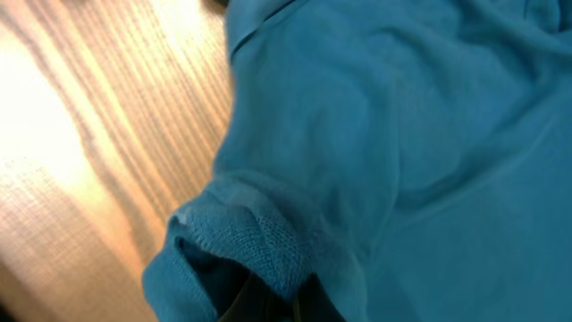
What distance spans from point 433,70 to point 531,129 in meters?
0.129

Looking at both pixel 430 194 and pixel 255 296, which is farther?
pixel 430 194

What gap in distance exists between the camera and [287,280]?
7.5 cm

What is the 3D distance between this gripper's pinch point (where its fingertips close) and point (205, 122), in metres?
0.173

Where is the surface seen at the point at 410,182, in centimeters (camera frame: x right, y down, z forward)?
(12.2, 2.0, 28.5)

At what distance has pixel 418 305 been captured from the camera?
300 millimetres

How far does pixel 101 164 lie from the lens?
225 millimetres

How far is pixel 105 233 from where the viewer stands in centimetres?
22.9

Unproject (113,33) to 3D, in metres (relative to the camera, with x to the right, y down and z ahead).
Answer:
(-0.134, -0.099, 0.221)

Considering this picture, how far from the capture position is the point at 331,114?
10.17 inches

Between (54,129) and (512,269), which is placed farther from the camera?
(512,269)

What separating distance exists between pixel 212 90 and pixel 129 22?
0.262 ft

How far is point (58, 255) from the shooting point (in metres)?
0.222

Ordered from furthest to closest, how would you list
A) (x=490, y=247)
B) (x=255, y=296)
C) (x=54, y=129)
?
1. (x=490, y=247)
2. (x=54, y=129)
3. (x=255, y=296)

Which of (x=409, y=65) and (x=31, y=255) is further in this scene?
(x=409, y=65)

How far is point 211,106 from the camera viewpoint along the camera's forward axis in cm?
24.0

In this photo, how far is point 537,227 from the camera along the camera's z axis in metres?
0.318

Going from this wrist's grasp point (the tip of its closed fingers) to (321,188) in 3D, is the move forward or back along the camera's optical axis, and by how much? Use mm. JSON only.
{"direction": "forward", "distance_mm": 166}

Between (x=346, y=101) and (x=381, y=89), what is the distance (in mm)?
35

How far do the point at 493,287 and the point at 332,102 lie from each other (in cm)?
27.3

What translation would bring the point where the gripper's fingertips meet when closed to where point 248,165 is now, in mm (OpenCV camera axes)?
(-31, -31, 147)

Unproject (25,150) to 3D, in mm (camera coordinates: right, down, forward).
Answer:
(-194, -8, 213)

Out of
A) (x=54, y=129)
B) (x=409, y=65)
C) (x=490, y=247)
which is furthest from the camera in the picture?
(x=490, y=247)

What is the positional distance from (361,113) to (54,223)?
0.874ft

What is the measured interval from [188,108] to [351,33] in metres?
0.156

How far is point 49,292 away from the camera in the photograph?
223mm

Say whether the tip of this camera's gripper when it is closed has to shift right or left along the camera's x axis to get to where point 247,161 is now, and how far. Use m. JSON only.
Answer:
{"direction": "left", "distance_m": 0.032}
